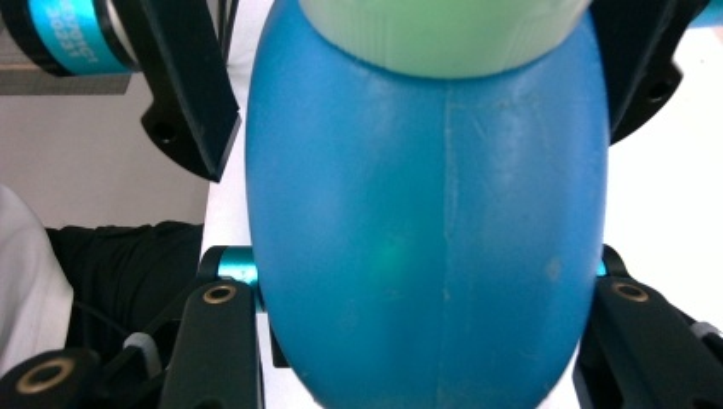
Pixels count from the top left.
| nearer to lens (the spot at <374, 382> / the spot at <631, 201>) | spot at <374, 382> |
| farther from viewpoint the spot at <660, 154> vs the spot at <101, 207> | spot at <101, 207> |
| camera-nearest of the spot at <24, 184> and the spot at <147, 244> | spot at <147, 244> |
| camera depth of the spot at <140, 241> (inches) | 17.6 |
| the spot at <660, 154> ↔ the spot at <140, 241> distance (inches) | 21.5 |
